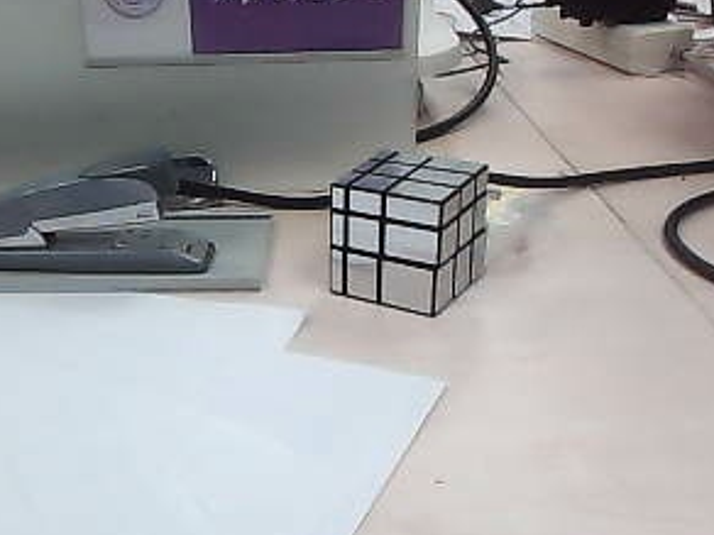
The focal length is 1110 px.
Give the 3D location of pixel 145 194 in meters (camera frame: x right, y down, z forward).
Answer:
(-0.106, -0.037, 0.556)

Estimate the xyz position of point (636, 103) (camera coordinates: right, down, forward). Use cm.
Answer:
(20.3, -11.9, 84.2)

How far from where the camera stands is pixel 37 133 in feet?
2.110

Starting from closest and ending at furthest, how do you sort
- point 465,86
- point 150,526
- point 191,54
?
point 150,526 < point 191,54 < point 465,86

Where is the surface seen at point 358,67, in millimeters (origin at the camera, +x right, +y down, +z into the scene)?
(0, -114, 643)

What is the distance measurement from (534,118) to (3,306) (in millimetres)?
426

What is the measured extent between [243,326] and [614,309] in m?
0.174

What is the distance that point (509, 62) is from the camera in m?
0.960

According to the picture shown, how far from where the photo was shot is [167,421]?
0.436 metres

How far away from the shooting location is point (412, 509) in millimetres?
386

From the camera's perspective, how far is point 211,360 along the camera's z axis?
483 millimetres

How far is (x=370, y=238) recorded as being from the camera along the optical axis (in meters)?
0.526

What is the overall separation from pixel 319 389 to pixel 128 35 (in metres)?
0.265

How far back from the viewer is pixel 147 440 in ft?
1.387

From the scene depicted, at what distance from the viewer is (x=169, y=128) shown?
64.8 centimetres

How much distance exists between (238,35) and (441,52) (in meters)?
0.247

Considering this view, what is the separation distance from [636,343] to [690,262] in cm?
9.3

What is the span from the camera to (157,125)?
64.6 centimetres

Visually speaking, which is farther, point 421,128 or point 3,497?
point 421,128

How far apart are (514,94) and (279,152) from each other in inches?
10.87

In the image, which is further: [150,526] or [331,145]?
[331,145]

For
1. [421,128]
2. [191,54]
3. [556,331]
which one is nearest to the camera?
[556,331]

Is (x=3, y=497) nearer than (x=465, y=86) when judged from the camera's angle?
Yes
